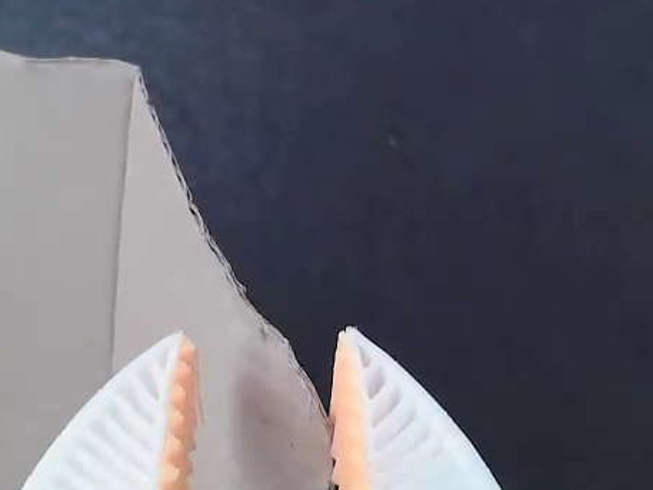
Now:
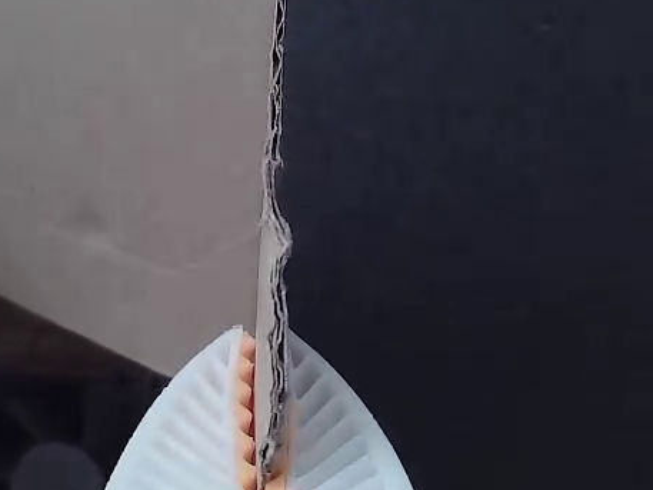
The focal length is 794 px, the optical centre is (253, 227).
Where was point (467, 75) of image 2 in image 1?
[309, 202]
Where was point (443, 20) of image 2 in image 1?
[285, 148]
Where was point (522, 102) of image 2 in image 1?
[363, 226]
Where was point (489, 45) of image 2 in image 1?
[330, 170]
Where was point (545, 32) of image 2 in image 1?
[387, 152]
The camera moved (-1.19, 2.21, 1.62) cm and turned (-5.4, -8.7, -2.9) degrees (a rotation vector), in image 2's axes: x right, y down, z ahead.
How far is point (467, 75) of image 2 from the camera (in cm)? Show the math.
Same point in image 1: (309, 202)
Lens distortion: too large to triangulate
Depth ~ 29.5 cm
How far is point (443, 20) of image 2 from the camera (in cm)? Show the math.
Same point in image 1: (285, 148)
Lens distortion: too large to triangulate
Depth ~ 30.4 cm
